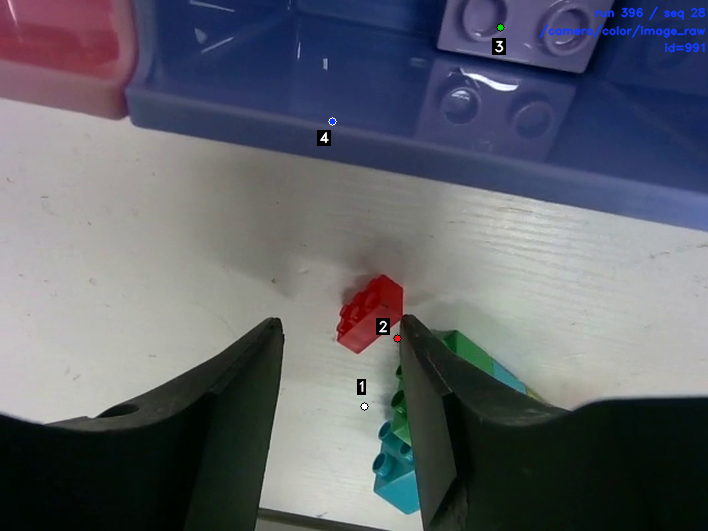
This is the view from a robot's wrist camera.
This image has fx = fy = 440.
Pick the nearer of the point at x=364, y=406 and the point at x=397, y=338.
the point at x=397, y=338
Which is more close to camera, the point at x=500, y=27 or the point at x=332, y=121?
the point at x=332, y=121
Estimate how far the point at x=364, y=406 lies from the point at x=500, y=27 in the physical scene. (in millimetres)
161 mm
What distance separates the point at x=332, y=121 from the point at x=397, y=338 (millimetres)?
131 mm
